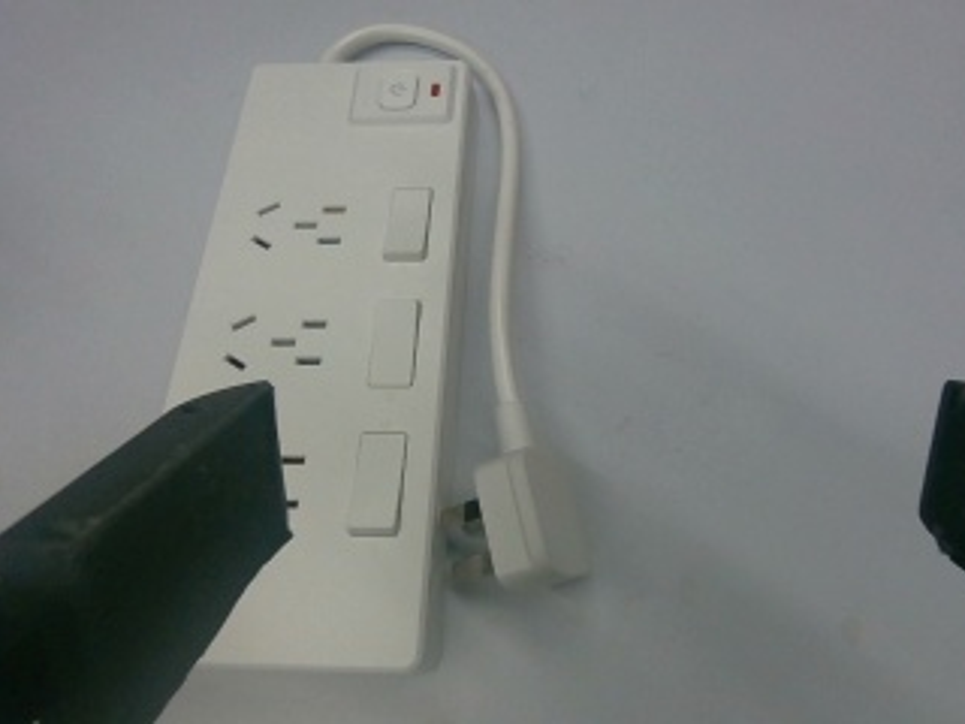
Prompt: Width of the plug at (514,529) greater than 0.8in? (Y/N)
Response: Y.

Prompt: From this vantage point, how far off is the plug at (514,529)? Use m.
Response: About 0.17m.

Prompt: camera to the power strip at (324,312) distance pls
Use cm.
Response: Roughly 21cm.

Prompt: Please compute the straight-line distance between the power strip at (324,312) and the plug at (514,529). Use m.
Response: About 0.09m.

